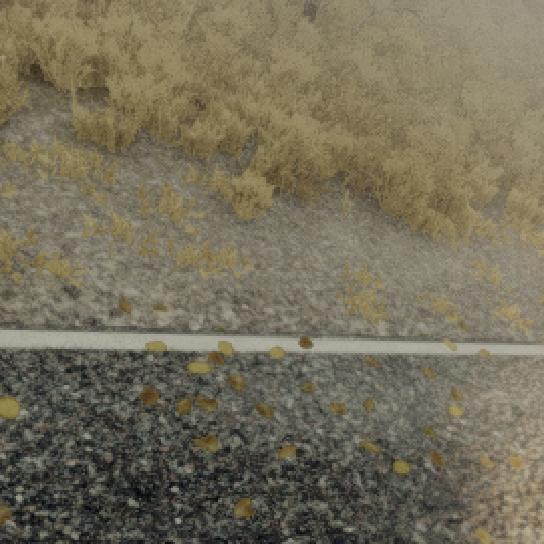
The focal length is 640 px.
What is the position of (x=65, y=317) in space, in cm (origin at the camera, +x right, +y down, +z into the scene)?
(-138, 35, 460)

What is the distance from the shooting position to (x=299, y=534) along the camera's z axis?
3.51 meters

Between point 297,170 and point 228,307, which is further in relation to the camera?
point 297,170

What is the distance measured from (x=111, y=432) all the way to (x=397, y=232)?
4681 millimetres

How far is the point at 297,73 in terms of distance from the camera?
30.9 feet

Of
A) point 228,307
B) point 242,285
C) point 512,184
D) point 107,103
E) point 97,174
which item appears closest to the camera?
point 228,307

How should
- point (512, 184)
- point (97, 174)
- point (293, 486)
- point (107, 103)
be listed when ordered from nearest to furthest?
point (293, 486)
point (97, 174)
point (107, 103)
point (512, 184)

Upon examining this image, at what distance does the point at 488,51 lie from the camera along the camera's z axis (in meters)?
15.3

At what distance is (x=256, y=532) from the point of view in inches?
135

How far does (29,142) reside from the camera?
6237 mm

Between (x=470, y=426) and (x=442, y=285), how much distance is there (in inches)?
93.0

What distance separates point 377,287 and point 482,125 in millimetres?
6083

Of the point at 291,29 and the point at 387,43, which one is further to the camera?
the point at 387,43

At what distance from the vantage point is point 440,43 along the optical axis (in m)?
13.6

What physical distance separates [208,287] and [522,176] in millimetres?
6978

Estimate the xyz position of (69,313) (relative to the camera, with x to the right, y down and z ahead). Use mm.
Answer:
(-1361, 324, 4645)

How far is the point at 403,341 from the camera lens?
5614 millimetres

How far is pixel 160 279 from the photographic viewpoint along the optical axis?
5357mm

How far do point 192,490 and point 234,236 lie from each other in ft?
10.1

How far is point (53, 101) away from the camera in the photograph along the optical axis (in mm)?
7044

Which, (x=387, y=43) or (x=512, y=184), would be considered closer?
(x=512, y=184)

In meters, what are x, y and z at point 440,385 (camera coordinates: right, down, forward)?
(1.41, 0.95, 5.21)

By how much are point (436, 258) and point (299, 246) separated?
1.83 meters
